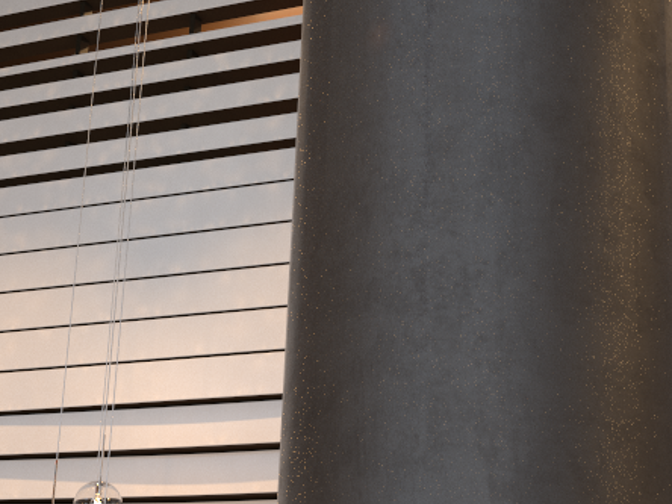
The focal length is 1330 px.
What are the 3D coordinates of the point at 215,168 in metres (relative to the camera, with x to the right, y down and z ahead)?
(-0.50, -0.34, 5.61)

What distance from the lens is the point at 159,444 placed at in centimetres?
532

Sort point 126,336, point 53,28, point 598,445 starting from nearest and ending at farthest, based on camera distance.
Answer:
point 598,445 → point 126,336 → point 53,28

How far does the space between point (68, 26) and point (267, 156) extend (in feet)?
4.51

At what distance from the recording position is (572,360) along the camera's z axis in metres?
1.05

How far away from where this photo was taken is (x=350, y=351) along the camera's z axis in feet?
3.61

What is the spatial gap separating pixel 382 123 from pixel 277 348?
161 inches

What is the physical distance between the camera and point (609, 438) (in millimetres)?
1043

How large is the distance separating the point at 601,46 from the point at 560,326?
0.85 ft

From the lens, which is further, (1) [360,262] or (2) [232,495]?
(2) [232,495]

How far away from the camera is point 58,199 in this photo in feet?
19.3

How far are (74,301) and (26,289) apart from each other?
0.93 ft

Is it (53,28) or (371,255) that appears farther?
(53,28)

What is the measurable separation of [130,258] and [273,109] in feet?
2.84

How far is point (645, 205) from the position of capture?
114cm

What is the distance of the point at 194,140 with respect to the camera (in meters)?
5.70

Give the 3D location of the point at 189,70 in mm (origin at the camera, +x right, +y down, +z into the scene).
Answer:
(-629, -775, 5833)

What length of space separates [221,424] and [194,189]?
3.34 ft

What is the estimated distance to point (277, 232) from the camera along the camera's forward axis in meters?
5.39

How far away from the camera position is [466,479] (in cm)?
102

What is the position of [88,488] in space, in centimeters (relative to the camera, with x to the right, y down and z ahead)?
(-86, 82, 460)

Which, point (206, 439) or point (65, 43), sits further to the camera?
point (65, 43)

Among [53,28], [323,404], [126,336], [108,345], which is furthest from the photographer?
[53,28]
